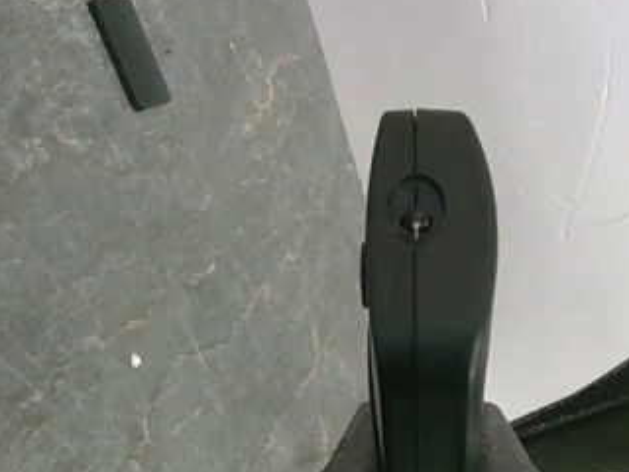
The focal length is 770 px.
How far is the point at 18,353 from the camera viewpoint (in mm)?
302

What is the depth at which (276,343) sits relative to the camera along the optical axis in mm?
508

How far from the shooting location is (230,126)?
0.54 metres

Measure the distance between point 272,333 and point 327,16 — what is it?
42.9 centimetres

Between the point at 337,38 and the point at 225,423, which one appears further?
the point at 337,38

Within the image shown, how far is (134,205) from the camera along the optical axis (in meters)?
0.40

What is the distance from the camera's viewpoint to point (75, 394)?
0.32 m

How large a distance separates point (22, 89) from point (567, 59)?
0.57 meters

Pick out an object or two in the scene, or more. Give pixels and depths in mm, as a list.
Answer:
- remote control [431,301]: 77 mm
- small black cover [130,50]: 438 mm

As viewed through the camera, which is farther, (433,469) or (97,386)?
(97,386)

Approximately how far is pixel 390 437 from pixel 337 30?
77.4 cm

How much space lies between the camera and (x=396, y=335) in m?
0.08

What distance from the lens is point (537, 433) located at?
0.567ft

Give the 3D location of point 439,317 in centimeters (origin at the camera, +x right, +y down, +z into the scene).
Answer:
(1.3, 0.8, 7.7)

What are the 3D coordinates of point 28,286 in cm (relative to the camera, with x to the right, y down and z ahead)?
(-10.8, 2.0, 31.7)

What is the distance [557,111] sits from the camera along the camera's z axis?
77.2 centimetres

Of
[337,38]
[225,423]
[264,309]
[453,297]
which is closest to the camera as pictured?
[453,297]

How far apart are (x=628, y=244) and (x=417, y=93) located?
0.884ft
